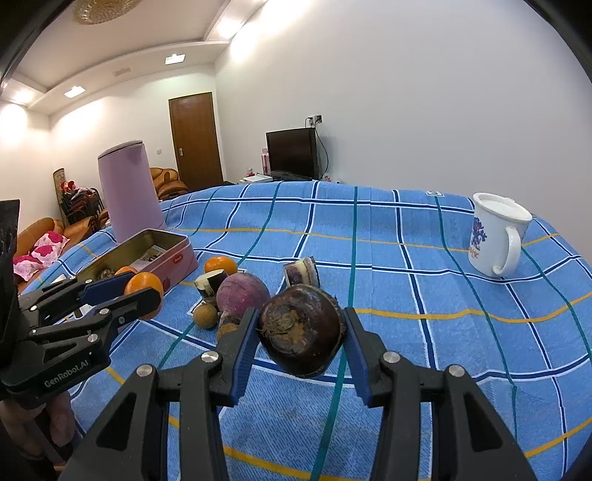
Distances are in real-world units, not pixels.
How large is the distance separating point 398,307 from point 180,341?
22.3cm

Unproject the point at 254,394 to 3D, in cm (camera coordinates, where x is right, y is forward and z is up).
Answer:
(-3.4, 14.5, -10.5)

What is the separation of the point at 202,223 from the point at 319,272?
0.976 ft

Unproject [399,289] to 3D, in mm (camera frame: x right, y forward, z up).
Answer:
(114, 237, -39)

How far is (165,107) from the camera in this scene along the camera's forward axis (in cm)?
305.5

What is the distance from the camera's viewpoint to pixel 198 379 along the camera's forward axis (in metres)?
0.06

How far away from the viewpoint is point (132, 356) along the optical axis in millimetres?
169

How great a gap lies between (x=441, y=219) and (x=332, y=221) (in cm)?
19.2

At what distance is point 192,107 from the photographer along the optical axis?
11.024 feet

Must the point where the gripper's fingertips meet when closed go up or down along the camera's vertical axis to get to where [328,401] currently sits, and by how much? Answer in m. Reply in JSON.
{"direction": "down", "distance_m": 0.069}

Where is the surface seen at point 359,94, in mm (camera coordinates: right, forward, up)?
(421, 1260, 1124)

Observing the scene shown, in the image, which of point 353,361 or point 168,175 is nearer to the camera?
point 353,361

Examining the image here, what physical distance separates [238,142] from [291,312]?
3.66m

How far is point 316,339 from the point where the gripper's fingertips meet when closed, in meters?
0.04

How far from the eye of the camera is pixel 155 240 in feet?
1.18

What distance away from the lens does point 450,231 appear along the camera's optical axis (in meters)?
0.32

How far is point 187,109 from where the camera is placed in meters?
3.31

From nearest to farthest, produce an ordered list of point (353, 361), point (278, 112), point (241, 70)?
1. point (353, 361)
2. point (278, 112)
3. point (241, 70)

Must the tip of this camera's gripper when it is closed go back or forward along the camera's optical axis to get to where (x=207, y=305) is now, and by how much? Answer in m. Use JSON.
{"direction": "forward", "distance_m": 0.082}

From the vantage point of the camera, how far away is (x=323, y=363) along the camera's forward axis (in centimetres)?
9.7

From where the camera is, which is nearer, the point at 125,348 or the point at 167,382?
the point at 167,382

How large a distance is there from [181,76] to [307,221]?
479.2 cm

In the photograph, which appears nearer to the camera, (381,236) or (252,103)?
(381,236)

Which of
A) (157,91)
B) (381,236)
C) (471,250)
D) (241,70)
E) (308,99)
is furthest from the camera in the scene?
(157,91)

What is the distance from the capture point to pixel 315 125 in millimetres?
1704

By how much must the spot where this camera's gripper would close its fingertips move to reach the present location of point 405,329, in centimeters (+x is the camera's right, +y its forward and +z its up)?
(9.8, 5.8, -3.3)

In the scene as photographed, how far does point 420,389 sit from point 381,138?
1.56m
